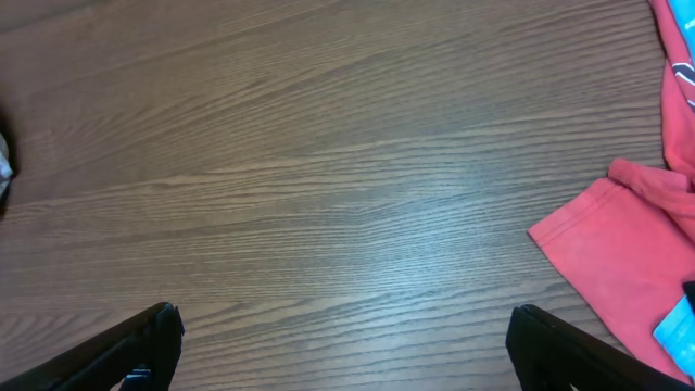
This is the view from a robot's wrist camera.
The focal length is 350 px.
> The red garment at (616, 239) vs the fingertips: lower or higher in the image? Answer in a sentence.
The red garment at (616, 239) is higher in the image.
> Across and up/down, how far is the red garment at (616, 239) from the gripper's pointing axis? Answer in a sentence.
Move 9.1 in right and 3.5 in down.
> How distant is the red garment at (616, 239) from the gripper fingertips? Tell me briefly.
12.1 in from the fingertips.
